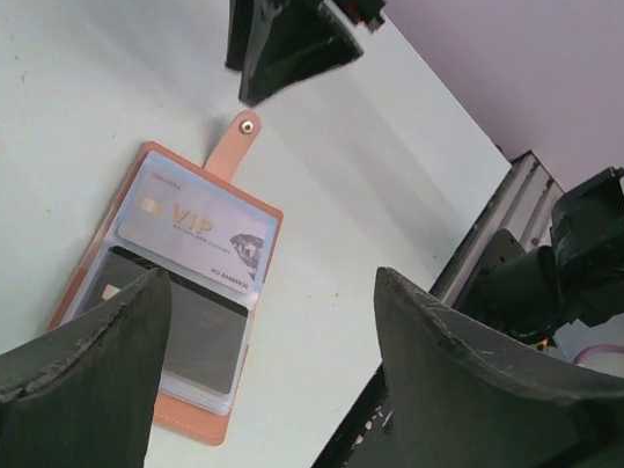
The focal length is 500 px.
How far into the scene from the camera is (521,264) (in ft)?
1.39

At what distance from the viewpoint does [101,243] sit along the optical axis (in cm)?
26.7

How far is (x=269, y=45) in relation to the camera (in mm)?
266

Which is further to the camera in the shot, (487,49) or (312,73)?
(487,49)

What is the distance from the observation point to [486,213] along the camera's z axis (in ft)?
1.82

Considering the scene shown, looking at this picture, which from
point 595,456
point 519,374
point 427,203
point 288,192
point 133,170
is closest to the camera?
point 595,456

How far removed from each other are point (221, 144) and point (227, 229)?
0.07 meters

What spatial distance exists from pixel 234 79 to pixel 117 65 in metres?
0.10

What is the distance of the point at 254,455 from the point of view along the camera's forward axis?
0.27m

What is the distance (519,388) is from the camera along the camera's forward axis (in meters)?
0.06

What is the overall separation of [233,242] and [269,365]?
0.08 metres

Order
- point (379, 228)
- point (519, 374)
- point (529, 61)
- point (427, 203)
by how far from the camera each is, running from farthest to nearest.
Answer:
point (529, 61)
point (427, 203)
point (379, 228)
point (519, 374)

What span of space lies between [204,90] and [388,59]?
0.934 feet

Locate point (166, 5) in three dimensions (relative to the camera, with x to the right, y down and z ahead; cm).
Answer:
(-11.9, -18.6, 39.1)

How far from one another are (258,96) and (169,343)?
0.15 meters

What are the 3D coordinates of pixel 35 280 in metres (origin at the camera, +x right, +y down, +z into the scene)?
(-0.137, 0.023, 0.237)

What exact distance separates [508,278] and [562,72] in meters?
0.34

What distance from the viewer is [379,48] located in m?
0.58

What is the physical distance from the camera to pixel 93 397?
0.08 m

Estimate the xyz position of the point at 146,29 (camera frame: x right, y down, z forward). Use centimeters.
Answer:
(-12.6, -15.5, 36.4)

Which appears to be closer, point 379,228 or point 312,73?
point 312,73

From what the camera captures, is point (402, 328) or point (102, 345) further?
point (402, 328)

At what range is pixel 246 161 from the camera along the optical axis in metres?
0.36
